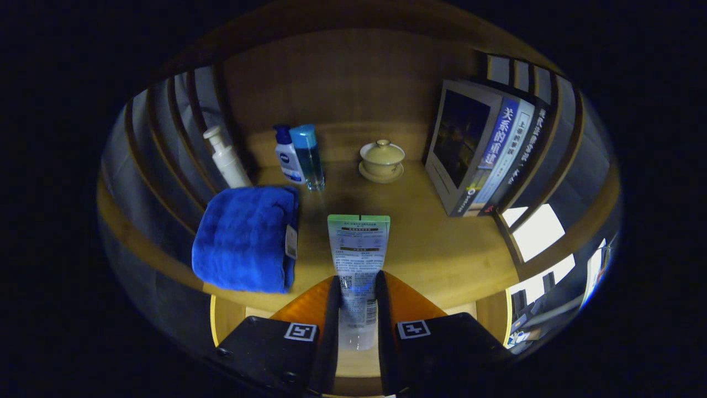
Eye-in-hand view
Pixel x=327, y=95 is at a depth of 0.270 m.
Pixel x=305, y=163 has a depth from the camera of 0.270 m.
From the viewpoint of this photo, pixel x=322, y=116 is 0.306 m away.
